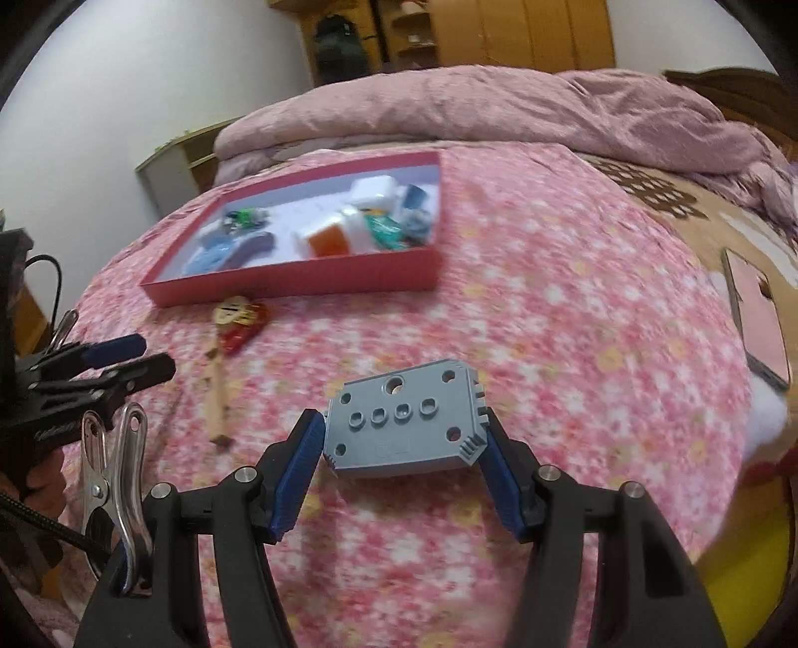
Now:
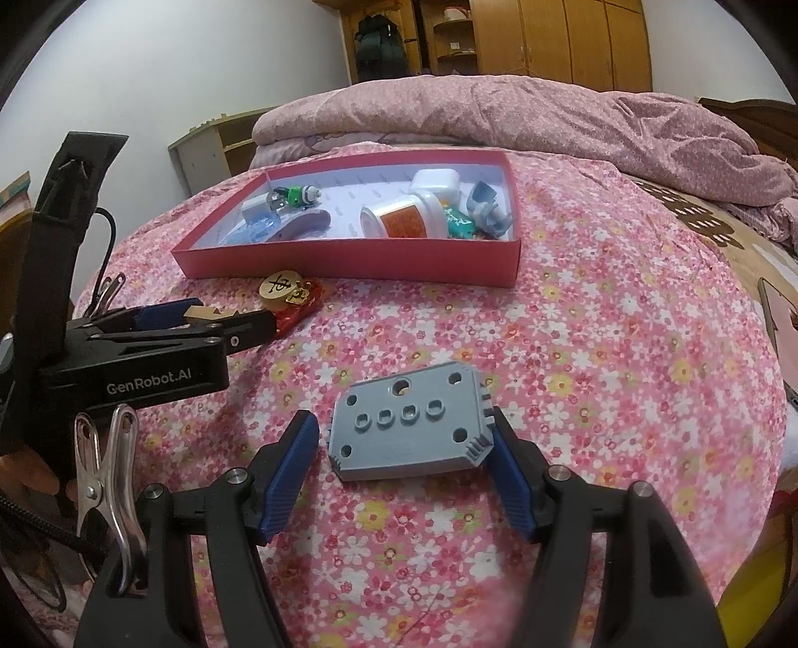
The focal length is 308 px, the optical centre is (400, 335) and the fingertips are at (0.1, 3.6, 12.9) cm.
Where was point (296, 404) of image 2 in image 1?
[248, 415]
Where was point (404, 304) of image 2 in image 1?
[335, 316]
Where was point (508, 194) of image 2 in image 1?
[438, 196]
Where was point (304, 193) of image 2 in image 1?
[254, 215]
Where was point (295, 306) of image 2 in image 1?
[245, 326]
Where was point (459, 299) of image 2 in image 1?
[383, 306]
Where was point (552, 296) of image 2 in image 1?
[475, 294]
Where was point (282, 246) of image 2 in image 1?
[231, 274]
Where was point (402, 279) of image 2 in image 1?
[335, 292]
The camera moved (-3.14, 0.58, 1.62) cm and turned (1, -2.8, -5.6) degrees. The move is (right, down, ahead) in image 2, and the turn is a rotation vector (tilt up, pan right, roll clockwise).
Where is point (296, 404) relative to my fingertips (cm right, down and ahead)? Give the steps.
In image 1: (248, 415)
Lens distortion: too large to triangulate
Estimated depth ≈ 13.8 cm
Right of the camera ≈ -5.0 cm
Down from the camera ≈ 3.3 cm
From the fingertips = (right, down, depth) − fingertips = (-5.0, 3.3, 13.8) − (0.1, 3.6, 12.9) = (-5.1, -0.3, 0.9) cm
Is that point where the fingertips would close? no
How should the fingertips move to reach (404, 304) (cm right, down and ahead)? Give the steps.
In image 1: (335, 316)
Lens distortion: small
With the camera's turn undone = (335, 316) rotated by (-1, 2.8, 5.6) degrees = (352, 316)
Shift in x = 352 − 404 = -52 px
Pixels from centre = 352 − 400 = -48 px
Depth = (focal length × move right − pixels from centre × move ahead) ÷ shift = (308 × (-3.14) − (-48) × 1.62) ÷ (-52) = (-967.12 − (-77.76)) ÷ (-52) = -889.36 ÷ (-52) = 17.1 cm
Right of the camera = (x − centre x) × depth ÷ focal length = (404 − 400) × 17.1 ÷ 308 = 0.2 cm
Down from the camera = (y − centre y) × depth ÷ focal length = (304 − 335) × 17.1 ÷ 308 = -1.7 cm
From the fingertips = (right, down, depth) − fingertips = (0.2, -1.7, 17.1) − (0.1, 3.6, 12.9) = (0.1, -5.3, 4.2) cm
Is that point where the fingertips would close? no
